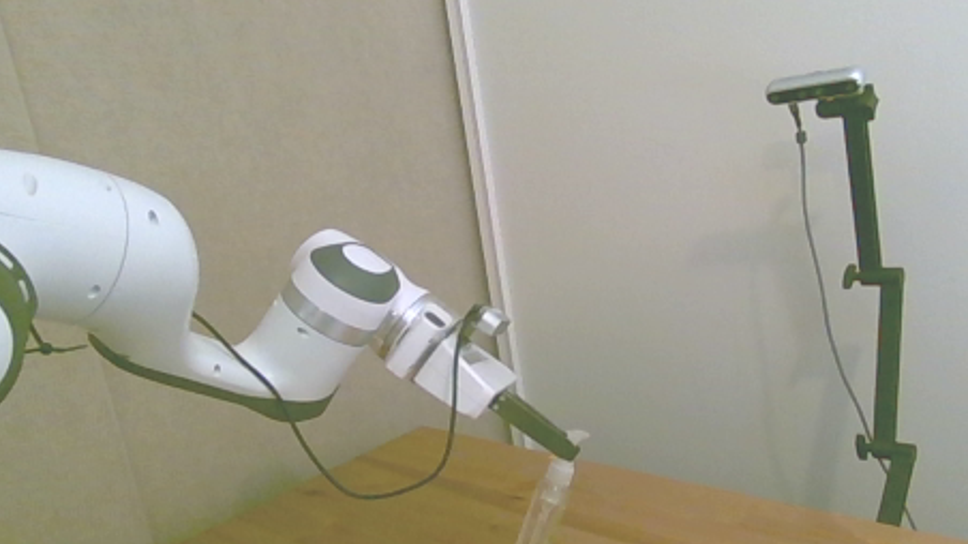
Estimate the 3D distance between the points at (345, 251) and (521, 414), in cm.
24.0
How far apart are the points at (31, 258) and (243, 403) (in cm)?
27.7
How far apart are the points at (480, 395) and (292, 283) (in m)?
0.201
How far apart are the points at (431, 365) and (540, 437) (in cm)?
14.8
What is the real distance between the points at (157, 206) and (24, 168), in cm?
8.9
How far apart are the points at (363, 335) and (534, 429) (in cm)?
20.2
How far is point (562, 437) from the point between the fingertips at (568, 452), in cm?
2.1
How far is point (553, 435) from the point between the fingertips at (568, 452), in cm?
2.7
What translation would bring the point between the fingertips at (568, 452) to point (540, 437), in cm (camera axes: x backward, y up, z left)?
1.2, 1.7, 2.9
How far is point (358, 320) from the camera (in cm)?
78.1
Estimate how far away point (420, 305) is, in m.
0.866
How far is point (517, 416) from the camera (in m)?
0.872
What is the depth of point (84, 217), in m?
0.544
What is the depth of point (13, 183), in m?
0.515
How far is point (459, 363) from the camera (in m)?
0.797
